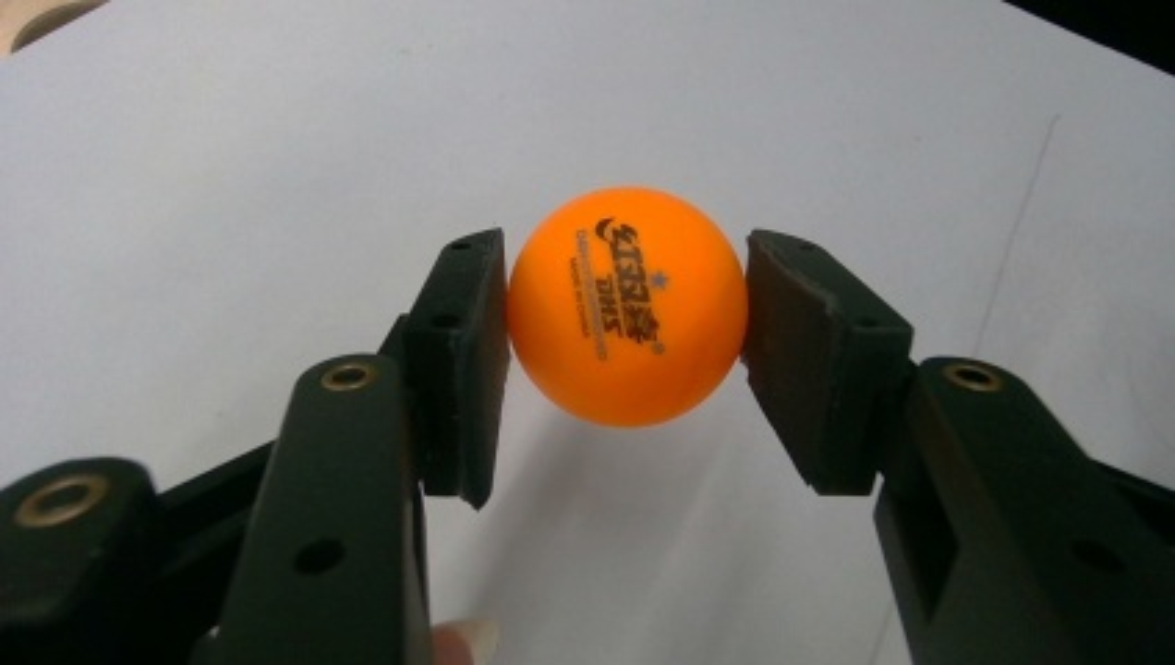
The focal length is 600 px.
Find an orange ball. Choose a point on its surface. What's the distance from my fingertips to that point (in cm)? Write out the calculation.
Where the fingertips would meet: pixel (613, 306), depth ~ 10.8 cm
Orange ball: pixel (624, 297), depth ~ 8.6 cm
Forward = object depth - fingertip depth = 8.6 - 10.8 = -2.2 cm
Right of the fingertips ~ 0.1 cm
Down from the fingertips ~ 0.0 cm
Straight-line distance = sqrt(forward**2 + right**2 + down**2) = sqrt((-2.2)**2 + 0.1**2 + 0.0**2) = 2.2 cm
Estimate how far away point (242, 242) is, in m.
0.169
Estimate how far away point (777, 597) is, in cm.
14.4
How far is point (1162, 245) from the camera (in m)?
0.214
